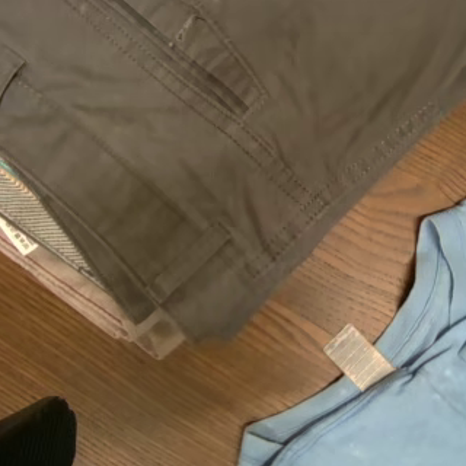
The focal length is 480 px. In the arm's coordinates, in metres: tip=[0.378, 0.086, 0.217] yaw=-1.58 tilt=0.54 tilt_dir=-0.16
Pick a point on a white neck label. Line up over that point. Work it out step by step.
White neck label: at (354, 356)
Where the gripper would land: (268, 331)
Offset right in the image ≈ 0.058 m
Offset up in the image ≈ -0.015 m
Image right, in the arm's axes = (cos(yaw), sin(yaw)) = (cos(-1.58), sin(-1.58)) = (-0.009, -1.000)
Image up, in the arm's axes = (-sin(yaw), cos(yaw)) = (1.000, -0.009)
Move = offset right × image right + offset up × image up = 0.058 × (-0.009, -1.000) + (-0.015) × (1.000, -0.009) = (-0.016, -0.058) m
Target = tip + move = (0.378, 0.086) + (-0.016, -0.058) = (0.362, 0.028) m
Length of the move = √((-0.016)² + (-0.058)²) = 0.060 m
Lined up before moving (within 0.02 m)? 0.060 ≥ 0.02, so no
